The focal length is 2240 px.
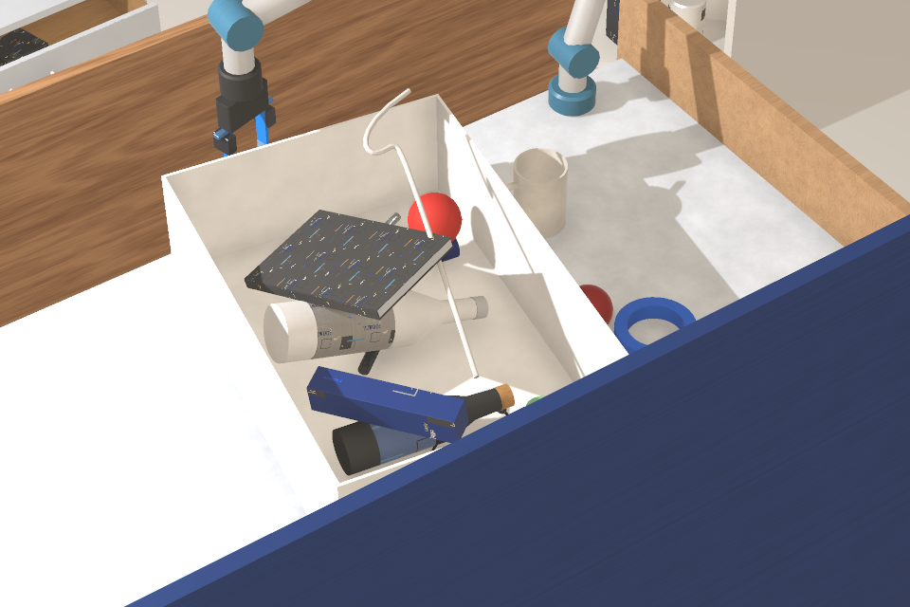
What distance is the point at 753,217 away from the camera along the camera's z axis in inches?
123.49

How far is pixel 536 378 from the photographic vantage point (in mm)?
2911

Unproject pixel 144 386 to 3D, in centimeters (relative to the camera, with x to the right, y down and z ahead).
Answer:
(-40.3, 10.8, 291.1)

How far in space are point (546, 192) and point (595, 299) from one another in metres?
0.199

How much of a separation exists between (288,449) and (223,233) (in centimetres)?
43.7

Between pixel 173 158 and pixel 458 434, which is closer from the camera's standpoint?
pixel 458 434

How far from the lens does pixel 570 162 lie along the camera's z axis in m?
3.225

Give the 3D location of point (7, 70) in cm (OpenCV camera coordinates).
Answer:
(-78.7, -40.9, 394.5)

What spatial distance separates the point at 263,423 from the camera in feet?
9.286

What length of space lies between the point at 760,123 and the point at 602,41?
1.398 m

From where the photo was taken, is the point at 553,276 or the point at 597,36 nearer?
the point at 553,276

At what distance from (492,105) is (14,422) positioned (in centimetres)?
99.0

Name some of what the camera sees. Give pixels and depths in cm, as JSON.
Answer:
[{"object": "book", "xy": [349, 264], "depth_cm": 284.7}, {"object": "mug", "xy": [541, 189], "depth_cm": 304.6}]

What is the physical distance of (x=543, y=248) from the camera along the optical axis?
285.6cm

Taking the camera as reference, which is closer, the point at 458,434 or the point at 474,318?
the point at 458,434

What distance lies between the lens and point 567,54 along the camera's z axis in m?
3.229

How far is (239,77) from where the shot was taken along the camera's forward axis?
292.7cm

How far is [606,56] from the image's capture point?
14.683 ft
